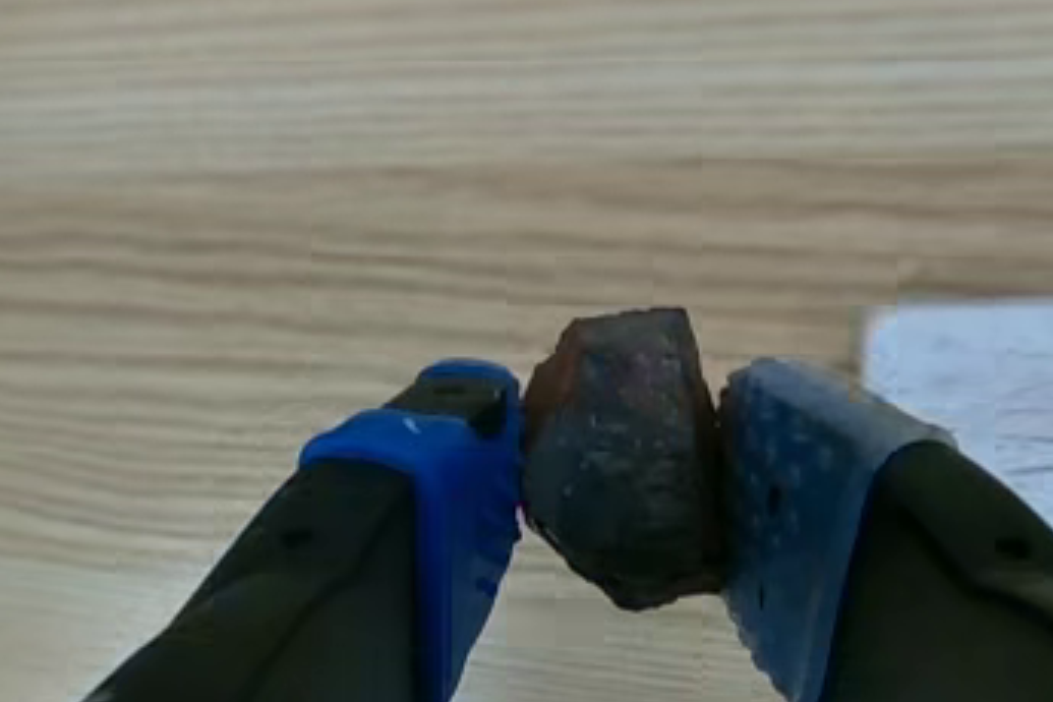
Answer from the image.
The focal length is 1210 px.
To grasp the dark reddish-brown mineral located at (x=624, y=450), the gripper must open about 22 mm.
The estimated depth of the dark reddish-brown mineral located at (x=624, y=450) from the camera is 131 mm.
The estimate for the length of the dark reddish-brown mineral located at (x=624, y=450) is 33 mm.
